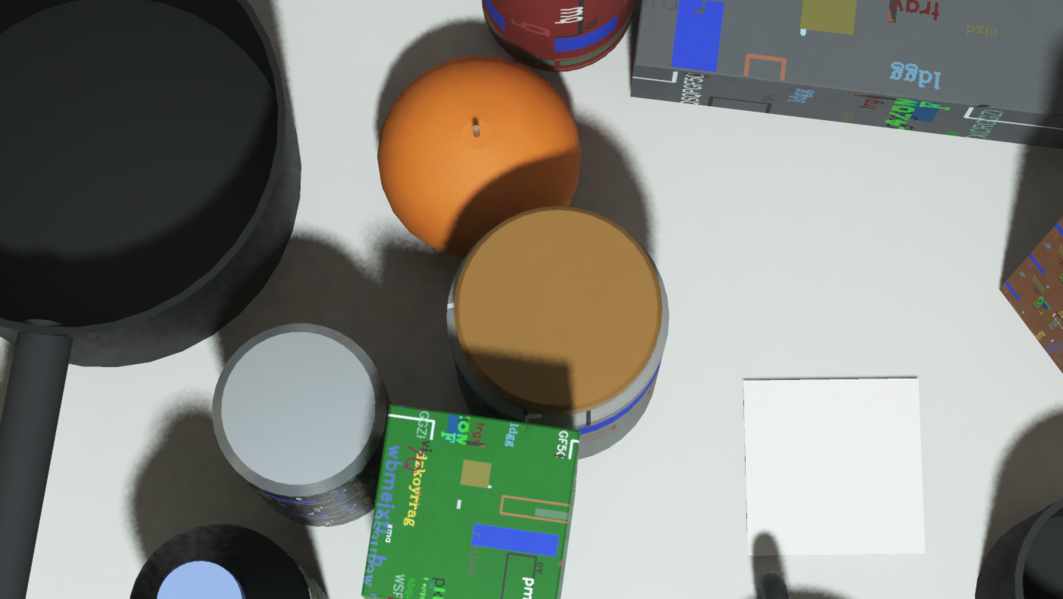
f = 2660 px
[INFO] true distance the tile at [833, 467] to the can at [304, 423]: 24 cm
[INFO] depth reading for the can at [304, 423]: 100 cm
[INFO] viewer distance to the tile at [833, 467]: 111 cm
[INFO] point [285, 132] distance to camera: 105 cm
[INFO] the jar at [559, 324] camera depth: 99 cm
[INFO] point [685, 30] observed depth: 110 cm
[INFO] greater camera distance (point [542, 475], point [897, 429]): Point [897, 429]
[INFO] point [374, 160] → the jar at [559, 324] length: 18 cm
